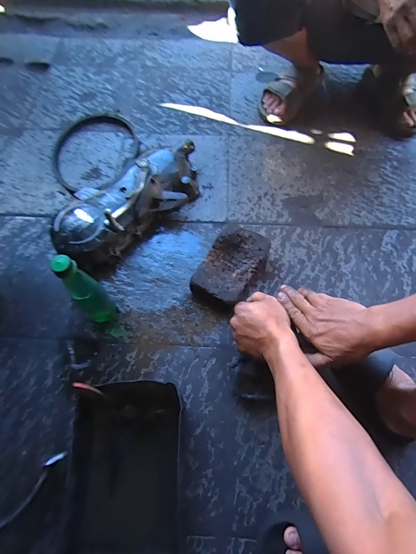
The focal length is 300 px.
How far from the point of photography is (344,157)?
0.811 meters

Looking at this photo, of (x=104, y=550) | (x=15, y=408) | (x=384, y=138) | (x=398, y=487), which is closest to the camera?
(x=398, y=487)

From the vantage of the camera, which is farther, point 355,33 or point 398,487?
point 355,33

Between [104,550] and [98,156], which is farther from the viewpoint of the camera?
[98,156]

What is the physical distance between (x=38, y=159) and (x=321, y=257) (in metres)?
0.764

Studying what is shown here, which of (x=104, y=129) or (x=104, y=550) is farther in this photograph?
(x=104, y=129)

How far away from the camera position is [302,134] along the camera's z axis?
2.754ft

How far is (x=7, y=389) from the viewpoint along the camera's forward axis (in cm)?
57.4

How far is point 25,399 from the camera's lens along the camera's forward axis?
0.566 m

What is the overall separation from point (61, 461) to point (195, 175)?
0.661 metres

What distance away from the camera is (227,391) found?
0.571 meters

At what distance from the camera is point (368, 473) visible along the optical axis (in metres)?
0.266

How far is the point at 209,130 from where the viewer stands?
0.852 m

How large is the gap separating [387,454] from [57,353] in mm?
638

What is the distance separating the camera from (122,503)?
1.672 ft

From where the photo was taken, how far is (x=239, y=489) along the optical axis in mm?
506

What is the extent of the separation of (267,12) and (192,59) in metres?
0.454

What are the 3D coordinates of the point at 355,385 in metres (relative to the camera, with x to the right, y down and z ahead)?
(0.282, 0.207, 0.579)

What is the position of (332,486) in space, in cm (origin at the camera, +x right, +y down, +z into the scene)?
(10.4, 17.5, 25.3)

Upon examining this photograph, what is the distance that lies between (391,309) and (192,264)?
39.9 cm

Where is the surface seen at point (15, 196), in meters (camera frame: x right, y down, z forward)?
(-0.481, -0.200, 0.756)

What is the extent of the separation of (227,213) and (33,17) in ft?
3.804

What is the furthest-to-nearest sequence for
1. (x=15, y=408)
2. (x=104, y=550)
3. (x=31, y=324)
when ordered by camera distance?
1. (x=31, y=324)
2. (x=15, y=408)
3. (x=104, y=550)
